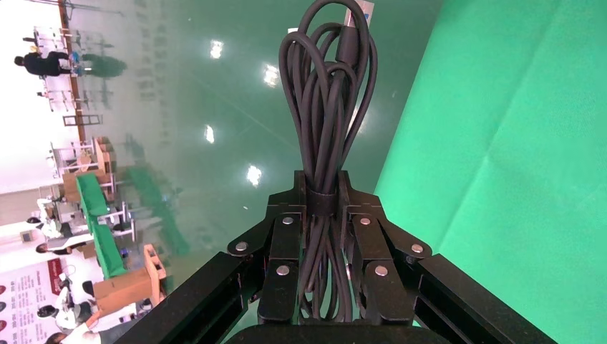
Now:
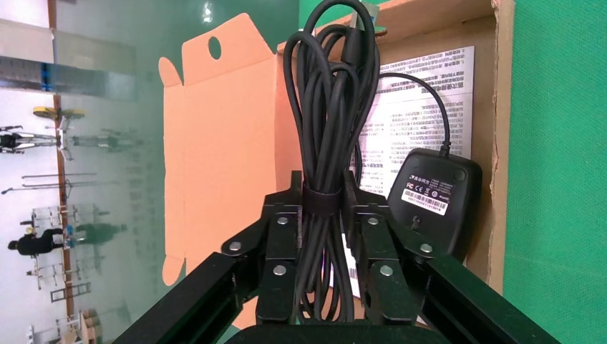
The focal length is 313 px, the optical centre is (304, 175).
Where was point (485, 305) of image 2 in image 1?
on the gripper
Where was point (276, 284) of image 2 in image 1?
on the gripper
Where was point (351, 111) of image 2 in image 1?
moved
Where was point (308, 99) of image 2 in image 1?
moved
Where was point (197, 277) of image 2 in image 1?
on the gripper
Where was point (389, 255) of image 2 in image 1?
on the gripper
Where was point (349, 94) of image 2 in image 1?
moved
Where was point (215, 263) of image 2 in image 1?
on the gripper
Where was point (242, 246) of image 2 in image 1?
on the gripper
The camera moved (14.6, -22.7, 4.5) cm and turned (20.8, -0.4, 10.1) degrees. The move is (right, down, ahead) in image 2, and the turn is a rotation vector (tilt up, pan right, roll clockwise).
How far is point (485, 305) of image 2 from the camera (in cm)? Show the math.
Match in image 1: it moves with the camera, so can't triangulate
Depth by eye ≈ 8.2 cm
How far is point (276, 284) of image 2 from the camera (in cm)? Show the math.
Match in image 1: it moves with the camera, so can't triangulate
Depth by eye ≈ 8.7 cm
